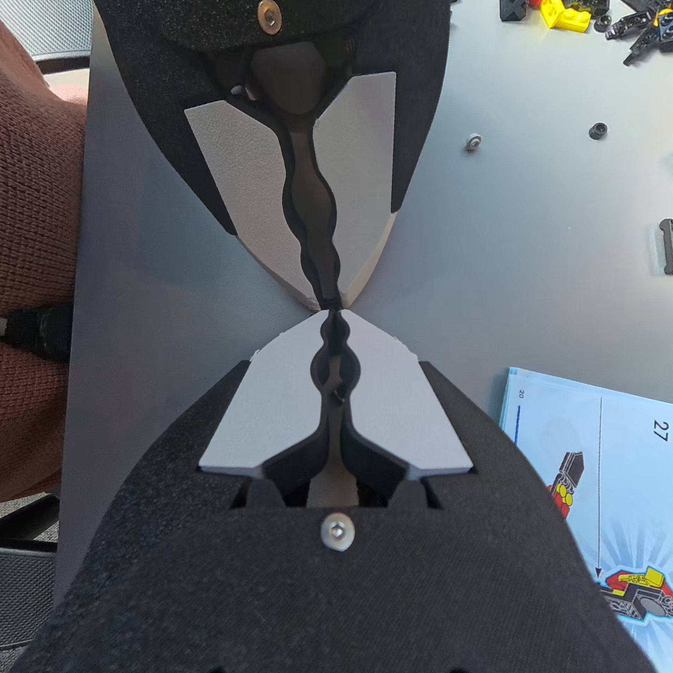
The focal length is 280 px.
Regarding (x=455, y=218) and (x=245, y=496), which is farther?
(x=455, y=218)

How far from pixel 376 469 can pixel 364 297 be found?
102 millimetres

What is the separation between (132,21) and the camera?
0.07 meters

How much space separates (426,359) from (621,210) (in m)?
0.13

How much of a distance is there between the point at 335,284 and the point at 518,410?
10.9 centimetres

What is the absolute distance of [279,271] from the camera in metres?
0.12

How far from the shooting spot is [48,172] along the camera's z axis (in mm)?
145

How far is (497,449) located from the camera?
0.07 meters

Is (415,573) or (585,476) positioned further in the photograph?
(585,476)

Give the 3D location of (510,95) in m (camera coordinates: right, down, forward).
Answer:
(0.099, -0.138, 0.161)

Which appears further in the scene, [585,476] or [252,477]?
[585,476]

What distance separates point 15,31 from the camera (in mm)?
288

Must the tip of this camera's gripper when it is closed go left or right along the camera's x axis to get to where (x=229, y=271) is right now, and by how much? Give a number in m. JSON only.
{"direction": "left", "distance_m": 0.059}

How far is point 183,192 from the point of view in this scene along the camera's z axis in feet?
0.54

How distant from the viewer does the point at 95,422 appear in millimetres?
154

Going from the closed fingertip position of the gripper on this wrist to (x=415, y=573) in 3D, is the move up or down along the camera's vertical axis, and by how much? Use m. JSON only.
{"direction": "down", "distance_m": 0.048}

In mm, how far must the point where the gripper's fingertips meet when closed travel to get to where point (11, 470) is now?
199

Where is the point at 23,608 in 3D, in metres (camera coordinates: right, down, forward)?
(-0.271, 0.235, 0.244)

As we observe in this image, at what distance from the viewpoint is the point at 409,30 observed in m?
0.07

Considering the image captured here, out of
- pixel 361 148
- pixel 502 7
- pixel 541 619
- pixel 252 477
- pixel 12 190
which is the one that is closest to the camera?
pixel 541 619

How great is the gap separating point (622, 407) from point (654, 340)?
0.04m

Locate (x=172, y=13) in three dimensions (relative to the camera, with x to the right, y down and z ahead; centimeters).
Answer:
(-4.1, -8.0, 7.0)

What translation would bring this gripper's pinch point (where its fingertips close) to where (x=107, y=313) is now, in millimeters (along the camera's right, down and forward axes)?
(-128, -3, 16)

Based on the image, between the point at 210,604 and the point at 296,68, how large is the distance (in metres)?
0.14

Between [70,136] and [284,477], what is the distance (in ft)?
0.75

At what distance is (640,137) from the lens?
0.16 m

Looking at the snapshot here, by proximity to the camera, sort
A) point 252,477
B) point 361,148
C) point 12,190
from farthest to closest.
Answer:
point 12,190
point 361,148
point 252,477
